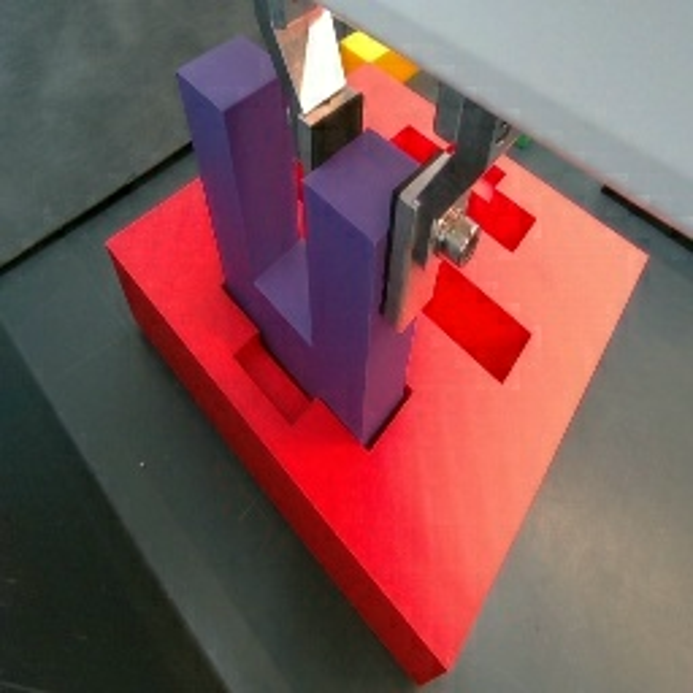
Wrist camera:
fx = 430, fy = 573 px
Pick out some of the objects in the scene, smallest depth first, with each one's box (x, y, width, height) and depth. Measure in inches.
- red block with slots: [108, 68, 539, 614], 6.9 in
- yellow block: [341, 32, 79, 49], 15.1 in

